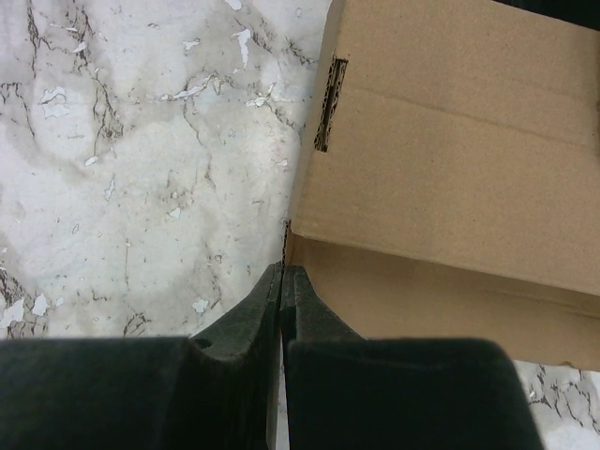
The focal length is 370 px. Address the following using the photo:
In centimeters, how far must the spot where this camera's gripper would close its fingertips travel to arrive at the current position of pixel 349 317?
4.0

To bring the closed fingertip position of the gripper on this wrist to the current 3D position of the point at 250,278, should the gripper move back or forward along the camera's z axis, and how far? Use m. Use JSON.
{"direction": "forward", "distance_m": 0.023}

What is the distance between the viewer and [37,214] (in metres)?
0.162

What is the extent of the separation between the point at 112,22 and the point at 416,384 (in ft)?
0.684

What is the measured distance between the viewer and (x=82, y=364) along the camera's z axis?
33 millimetres

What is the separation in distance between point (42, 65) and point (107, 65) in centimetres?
2.8

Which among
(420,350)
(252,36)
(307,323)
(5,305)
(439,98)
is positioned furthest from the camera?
(252,36)

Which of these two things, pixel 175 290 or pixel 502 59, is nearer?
pixel 502 59

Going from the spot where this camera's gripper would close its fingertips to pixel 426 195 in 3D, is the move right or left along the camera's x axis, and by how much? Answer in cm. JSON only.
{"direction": "right", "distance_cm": 4.8}

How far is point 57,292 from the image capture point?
160mm

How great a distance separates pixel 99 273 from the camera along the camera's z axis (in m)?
0.163

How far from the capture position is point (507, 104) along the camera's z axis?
123 millimetres

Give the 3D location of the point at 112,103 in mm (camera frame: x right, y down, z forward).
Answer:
(-89, -58, 172)

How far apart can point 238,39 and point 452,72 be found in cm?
11.1

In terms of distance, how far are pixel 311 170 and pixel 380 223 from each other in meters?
0.028

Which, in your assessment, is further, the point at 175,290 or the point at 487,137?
the point at 175,290

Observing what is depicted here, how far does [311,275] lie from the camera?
16.5 centimetres

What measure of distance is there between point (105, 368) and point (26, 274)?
0.535ft

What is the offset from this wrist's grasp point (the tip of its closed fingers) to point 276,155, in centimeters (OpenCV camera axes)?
(-0.6, -5.3, 3.1)

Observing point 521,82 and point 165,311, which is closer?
point 521,82

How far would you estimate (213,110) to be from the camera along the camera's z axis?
178 mm

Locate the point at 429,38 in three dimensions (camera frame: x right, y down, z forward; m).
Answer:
(0.042, -0.061, 0.119)

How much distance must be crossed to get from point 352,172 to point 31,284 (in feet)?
0.479

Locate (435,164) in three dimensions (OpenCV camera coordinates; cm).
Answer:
(4.4, -2.1, 12.2)

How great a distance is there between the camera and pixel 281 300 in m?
0.105

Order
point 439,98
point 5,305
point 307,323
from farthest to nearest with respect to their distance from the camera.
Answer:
point 5,305 → point 439,98 → point 307,323

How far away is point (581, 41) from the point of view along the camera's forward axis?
0.125m
